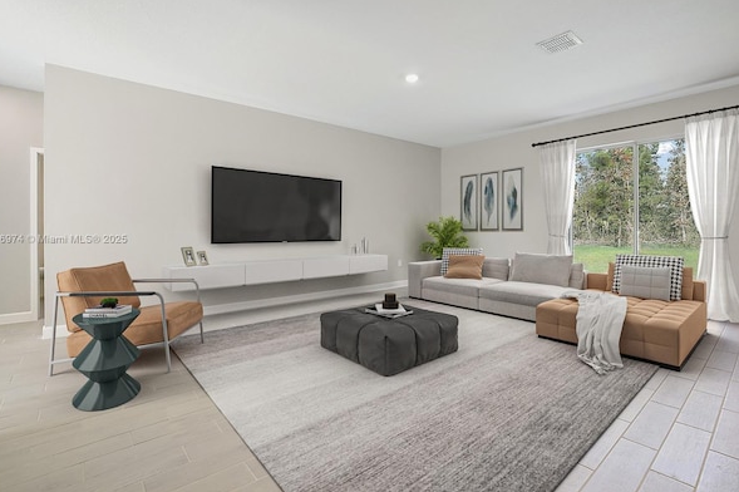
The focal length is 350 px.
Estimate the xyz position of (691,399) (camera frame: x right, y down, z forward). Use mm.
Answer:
(2006, 955, 2190)

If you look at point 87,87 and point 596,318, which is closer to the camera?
point 596,318

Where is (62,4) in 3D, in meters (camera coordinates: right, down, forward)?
(-2.23, -1.75, 2.47)

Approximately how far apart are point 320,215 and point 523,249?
3363 mm

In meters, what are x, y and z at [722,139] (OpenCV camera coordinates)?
(3.94, -1.19, 3.88)

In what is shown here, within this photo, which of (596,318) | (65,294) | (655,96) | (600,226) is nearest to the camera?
(65,294)

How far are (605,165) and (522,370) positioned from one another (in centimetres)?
382

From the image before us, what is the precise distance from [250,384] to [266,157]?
10.5 ft

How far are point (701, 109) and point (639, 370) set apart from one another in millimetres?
3451

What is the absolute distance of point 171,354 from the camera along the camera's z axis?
2983mm

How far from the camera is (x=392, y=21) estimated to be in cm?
267

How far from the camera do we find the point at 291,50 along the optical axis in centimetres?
312

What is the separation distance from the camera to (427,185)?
22.0 feet

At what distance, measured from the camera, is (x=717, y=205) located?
3913mm

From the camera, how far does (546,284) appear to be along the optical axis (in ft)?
14.5

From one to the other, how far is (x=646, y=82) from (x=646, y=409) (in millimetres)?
3558

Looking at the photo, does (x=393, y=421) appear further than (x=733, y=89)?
No

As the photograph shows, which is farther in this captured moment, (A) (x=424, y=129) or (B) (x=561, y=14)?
(A) (x=424, y=129)

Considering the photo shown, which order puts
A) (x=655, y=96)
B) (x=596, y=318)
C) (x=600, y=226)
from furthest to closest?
(x=600, y=226), (x=655, y=96), (x=596, y=318)

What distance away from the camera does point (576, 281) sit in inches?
168

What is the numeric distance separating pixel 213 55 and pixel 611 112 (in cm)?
500

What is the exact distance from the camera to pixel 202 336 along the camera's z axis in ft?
10.9

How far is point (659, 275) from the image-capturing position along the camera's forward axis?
3495mm
